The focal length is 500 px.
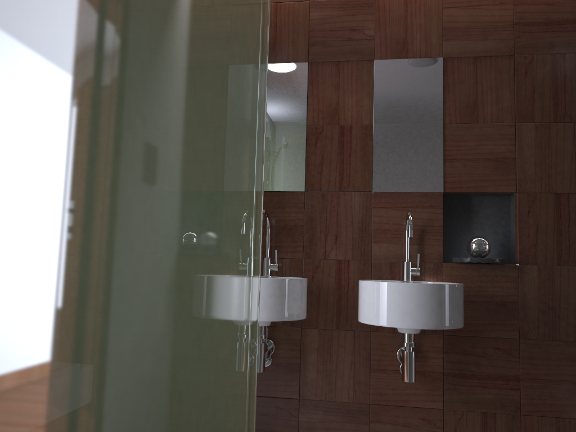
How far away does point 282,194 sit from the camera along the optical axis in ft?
7.81

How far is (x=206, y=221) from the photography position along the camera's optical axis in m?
0.56

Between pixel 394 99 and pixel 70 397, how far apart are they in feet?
7.31

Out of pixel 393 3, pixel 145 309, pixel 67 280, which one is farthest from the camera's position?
pixel 393 3

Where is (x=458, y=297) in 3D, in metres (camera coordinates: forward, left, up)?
(1.89, -0.65, -0.31)

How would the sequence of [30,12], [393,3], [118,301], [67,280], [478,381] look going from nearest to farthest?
[30,12]
[67,280]
[118,301]
[478,381]
[393,3]

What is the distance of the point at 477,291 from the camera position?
86.5 inches

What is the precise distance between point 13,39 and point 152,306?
0.79 feet

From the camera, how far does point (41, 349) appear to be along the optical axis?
281 millimetres

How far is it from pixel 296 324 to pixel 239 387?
1.61m

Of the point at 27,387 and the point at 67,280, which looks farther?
the point at 67,280

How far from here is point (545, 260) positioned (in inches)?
85.2

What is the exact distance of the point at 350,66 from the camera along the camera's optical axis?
7.86 ft

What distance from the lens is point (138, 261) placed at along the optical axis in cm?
40

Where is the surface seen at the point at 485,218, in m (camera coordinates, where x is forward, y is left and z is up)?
(2.34, -0.93, -0.01)

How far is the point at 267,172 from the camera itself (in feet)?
7.87

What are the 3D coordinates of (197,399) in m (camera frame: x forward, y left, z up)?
(0.54, 0.10, -0.20)

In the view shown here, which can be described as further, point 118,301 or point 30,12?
point 118,301

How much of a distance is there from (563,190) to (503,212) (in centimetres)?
26

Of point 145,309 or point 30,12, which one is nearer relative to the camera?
point 30,12

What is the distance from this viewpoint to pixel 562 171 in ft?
7.20

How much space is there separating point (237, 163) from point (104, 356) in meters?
0.39

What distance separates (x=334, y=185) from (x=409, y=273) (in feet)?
1.73
